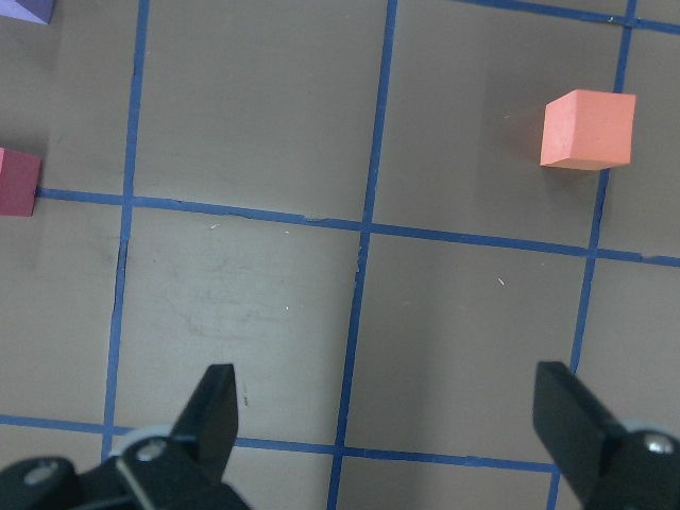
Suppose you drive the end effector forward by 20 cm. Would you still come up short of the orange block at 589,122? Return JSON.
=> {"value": true}
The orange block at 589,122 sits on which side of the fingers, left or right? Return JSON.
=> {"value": "right"}
